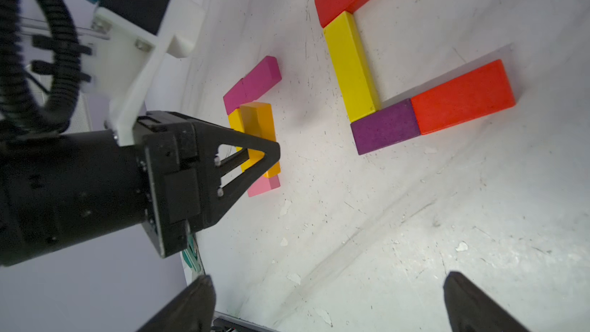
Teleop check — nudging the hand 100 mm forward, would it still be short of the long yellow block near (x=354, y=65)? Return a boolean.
true
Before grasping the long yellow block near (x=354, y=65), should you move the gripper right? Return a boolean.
true
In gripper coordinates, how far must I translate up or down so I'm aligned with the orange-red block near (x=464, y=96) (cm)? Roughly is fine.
Go 4 cm up.
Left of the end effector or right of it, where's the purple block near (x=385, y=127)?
Looks like right.
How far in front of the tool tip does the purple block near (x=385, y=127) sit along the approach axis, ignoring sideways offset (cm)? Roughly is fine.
13 cm.
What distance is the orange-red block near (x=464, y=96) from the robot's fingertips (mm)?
roughly 147 mm
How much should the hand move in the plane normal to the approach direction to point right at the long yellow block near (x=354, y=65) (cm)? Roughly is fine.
It's 2 cm right and 5 cm up.
